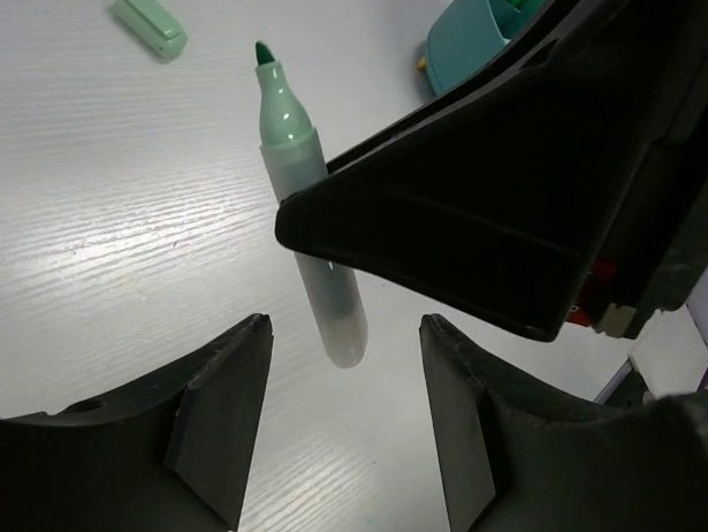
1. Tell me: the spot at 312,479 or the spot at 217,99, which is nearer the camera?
the spot at 312,479
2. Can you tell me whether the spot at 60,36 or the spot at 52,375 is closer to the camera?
the spot at 52,375
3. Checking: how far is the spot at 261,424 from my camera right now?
25.9 centimetres
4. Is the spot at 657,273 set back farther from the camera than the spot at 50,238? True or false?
false
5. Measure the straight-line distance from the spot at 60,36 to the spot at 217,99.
9.0 centimetres
